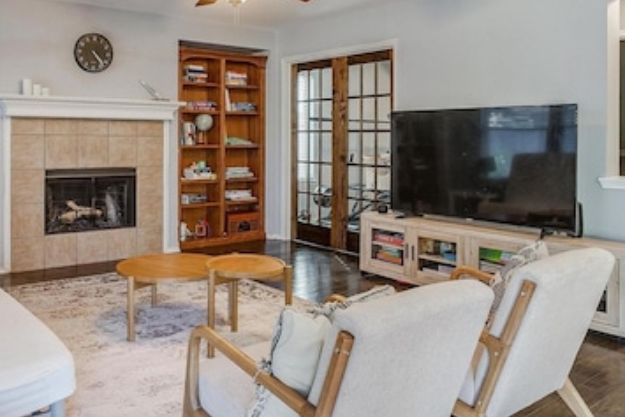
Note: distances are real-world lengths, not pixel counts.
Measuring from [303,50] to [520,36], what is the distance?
2445 mm

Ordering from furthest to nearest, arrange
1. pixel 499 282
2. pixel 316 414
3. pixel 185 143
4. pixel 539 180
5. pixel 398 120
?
pixel 185 143 → pixel 398 120 → pixel 539 180 → pixel 499 282 → pixel 316 414

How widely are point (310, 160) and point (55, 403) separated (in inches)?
180

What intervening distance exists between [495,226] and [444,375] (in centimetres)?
298

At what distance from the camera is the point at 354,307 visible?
1.56 metres

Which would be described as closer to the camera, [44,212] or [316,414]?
[316,414]

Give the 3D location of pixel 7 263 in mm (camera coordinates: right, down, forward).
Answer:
(-2718, 499, 4752)

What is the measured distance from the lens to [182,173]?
6181mm

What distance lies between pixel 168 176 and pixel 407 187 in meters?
2.45

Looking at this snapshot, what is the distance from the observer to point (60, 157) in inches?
195

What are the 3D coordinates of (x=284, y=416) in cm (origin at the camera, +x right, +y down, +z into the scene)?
(-9, 60, 174)

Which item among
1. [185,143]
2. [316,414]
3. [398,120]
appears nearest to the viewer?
[316,414]

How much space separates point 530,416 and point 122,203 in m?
4.05

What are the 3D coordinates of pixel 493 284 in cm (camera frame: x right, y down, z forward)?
(72, 29, 247)

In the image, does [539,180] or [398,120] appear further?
[398,120]

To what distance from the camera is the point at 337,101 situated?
597 cm

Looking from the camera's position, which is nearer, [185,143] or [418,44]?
[418,44]

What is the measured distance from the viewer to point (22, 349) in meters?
2.10

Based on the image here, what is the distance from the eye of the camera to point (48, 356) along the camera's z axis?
209cm

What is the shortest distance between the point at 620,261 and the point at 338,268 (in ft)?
7.51

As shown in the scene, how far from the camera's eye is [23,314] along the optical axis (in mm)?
2479

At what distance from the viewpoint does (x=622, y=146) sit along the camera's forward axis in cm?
528

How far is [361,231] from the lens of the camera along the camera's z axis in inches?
206
